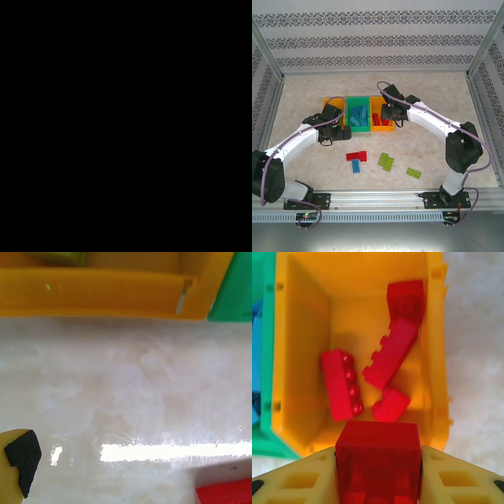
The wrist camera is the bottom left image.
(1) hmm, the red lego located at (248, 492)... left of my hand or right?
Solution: Right.
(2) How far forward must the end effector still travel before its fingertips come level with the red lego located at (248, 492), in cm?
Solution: ~4.2 cm.
